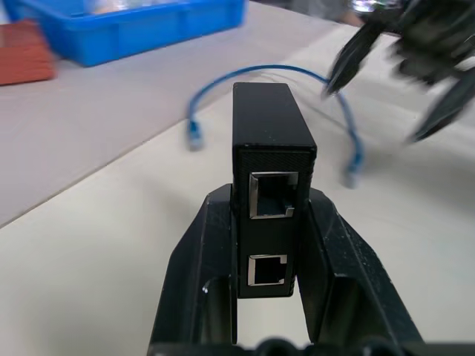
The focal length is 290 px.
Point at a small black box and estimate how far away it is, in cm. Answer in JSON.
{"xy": [274, 147], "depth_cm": 6.7}
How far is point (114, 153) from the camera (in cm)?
24.5
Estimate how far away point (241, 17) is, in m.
0.531
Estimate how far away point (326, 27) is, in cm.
60.0
